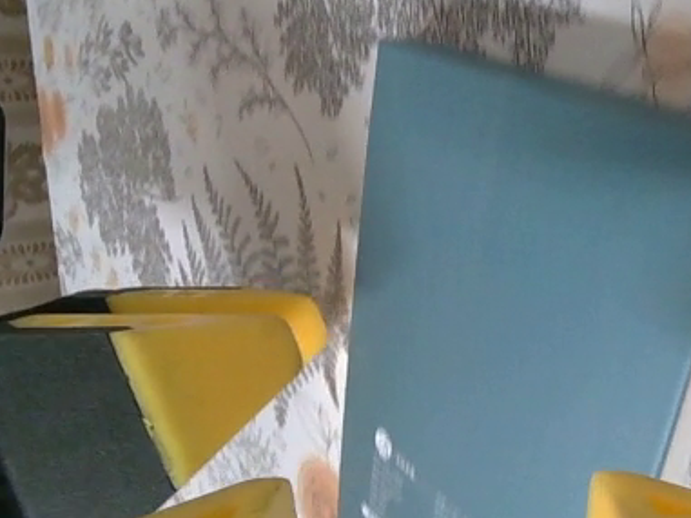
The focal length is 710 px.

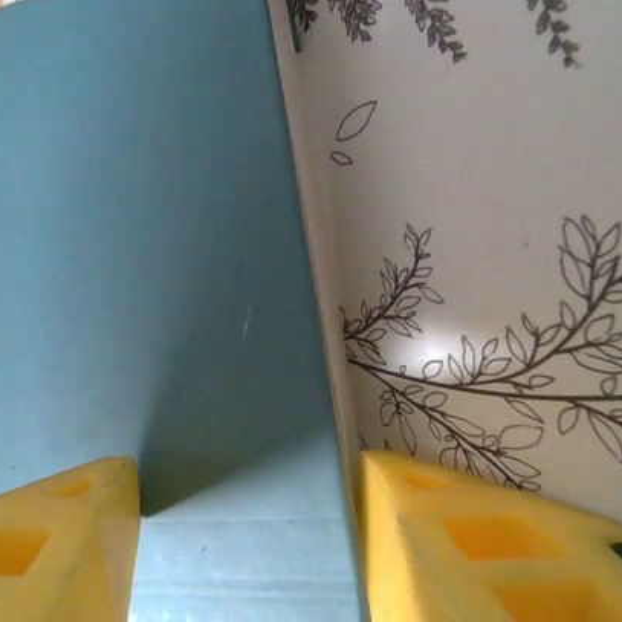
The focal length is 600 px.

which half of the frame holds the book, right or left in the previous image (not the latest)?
Right.
